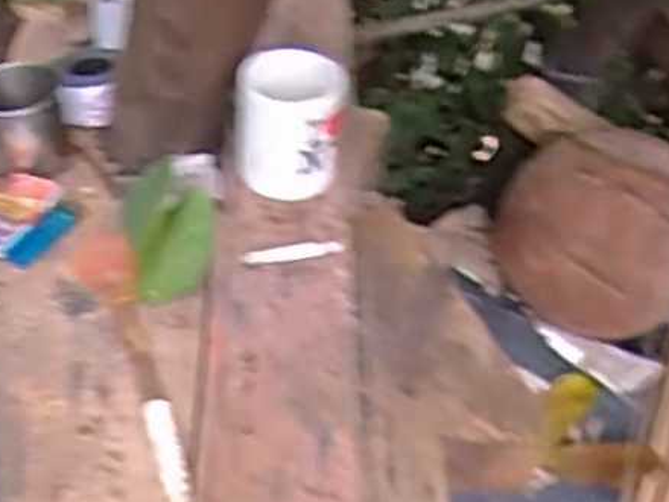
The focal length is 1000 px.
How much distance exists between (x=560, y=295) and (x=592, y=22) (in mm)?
324

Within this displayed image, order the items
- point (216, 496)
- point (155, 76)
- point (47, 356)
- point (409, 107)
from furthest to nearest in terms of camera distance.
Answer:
point (409, 107) > point (155, 76) > point (47, 356) > point (216, 496)

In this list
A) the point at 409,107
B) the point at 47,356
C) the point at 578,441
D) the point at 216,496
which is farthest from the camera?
the point at 409,107

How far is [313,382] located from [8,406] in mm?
220

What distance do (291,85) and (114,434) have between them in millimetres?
310

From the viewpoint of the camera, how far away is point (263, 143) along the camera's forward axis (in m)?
0.811

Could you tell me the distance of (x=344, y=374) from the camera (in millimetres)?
692

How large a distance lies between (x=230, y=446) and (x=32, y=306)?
231 millimetres

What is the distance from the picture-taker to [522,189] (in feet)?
3.455

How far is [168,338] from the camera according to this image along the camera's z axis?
76.0 cm

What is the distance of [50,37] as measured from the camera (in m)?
1.082

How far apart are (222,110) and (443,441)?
0.345 metres

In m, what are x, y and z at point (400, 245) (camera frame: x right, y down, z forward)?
(0.052, -0.004, 0.791)

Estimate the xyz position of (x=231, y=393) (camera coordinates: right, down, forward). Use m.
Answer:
(-0.069, 0.096, 0.669)

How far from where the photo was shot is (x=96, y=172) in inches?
35.75

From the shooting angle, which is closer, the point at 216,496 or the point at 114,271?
the point at 216,496

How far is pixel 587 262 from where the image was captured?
100.9cm

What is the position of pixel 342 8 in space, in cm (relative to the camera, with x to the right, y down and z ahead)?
(0.9, -28.5, 117.6)

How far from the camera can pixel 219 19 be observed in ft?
2.405

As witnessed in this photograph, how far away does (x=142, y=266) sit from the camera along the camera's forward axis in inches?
30.96

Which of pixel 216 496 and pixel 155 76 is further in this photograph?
pixel 155 76

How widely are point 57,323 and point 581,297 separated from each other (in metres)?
0.558

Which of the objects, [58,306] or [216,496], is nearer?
[216,496]
